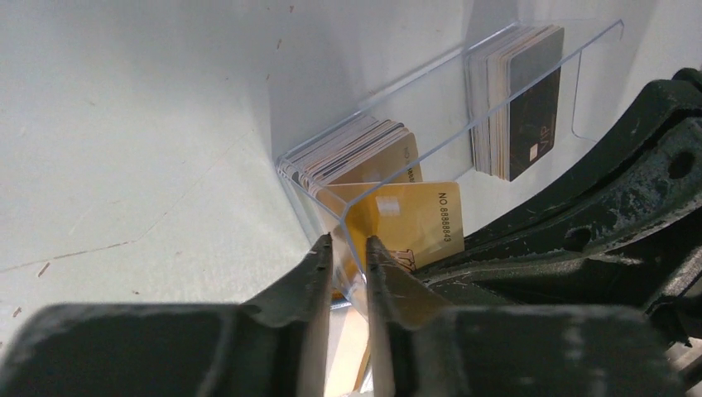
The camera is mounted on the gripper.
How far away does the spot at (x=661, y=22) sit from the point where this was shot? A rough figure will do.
Its depth is about 0.37 meters.

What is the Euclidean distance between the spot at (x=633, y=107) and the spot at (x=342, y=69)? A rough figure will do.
Roughly 0.12 meters.

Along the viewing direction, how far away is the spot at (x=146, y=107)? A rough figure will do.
Maybe 0.13 meters.

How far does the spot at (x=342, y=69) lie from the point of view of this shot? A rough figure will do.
I'd say 0.17 meters.

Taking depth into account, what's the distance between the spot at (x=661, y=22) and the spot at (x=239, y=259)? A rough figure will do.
Just about 0.47 meters.

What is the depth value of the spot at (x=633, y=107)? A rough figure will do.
Somewhere near 0.11 meters.

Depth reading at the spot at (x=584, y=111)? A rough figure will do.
It's roughly 0.34 meters from the lens.

